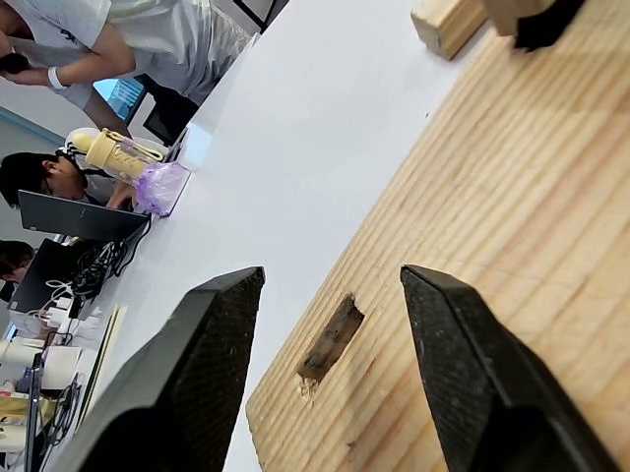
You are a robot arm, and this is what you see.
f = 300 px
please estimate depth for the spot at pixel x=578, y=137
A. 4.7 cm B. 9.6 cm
B

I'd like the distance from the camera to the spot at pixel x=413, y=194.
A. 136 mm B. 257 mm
A

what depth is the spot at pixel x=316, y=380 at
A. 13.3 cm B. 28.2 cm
A

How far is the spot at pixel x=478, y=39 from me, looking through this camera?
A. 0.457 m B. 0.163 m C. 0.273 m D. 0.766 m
B

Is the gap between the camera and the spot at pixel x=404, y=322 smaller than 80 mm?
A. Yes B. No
B

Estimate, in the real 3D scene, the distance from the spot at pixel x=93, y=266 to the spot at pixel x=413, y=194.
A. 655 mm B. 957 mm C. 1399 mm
B

